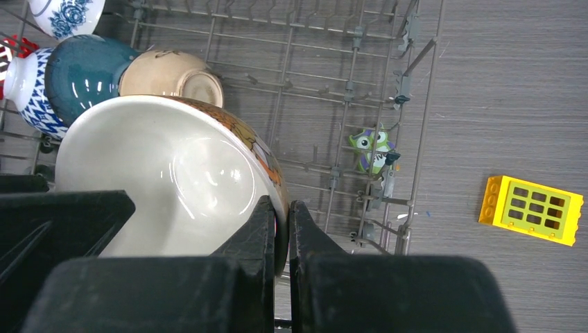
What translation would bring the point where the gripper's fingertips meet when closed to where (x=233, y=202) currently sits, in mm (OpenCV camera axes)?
(-31, 1, 29)

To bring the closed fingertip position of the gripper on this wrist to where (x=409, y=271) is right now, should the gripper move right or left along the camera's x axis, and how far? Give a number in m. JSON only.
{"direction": "right", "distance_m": 0.016}

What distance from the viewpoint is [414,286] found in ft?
0.106

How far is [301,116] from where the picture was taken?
426 mm

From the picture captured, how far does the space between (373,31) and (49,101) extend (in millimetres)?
412

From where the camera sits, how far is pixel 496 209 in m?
0.368

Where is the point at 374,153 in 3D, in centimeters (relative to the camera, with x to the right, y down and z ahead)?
(11.0, -2.2, 39.4)

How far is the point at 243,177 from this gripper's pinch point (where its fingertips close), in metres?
0.036

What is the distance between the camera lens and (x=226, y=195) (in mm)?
178

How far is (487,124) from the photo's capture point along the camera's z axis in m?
0.409

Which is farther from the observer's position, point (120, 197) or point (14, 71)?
point (14, 71)

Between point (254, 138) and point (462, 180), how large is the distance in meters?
0.371

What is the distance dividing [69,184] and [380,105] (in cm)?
37.0

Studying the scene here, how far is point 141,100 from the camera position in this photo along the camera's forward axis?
117 millimetres

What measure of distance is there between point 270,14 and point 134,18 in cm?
20.0

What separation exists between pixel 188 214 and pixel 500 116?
0.430 meters

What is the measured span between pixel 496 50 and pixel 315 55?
252 mm

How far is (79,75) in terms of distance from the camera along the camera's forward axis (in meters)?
0.309

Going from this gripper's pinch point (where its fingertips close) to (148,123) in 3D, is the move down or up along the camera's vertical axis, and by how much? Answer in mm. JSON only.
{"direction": "up", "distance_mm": 41}

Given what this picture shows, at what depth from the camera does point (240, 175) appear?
173 millimetres

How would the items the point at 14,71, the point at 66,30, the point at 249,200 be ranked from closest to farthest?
the point at 249,200
the point at 14,71
the point at 66,30

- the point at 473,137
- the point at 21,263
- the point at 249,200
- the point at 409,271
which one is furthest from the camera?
the point at 473,137

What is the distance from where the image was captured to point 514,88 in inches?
16.15

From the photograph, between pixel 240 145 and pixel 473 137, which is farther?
pixel 473 137

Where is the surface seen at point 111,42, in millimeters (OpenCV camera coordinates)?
(-196, -140, 325)

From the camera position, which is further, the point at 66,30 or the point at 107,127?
the point at 66,30

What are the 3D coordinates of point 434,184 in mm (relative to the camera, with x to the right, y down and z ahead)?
(196, 20, 406)
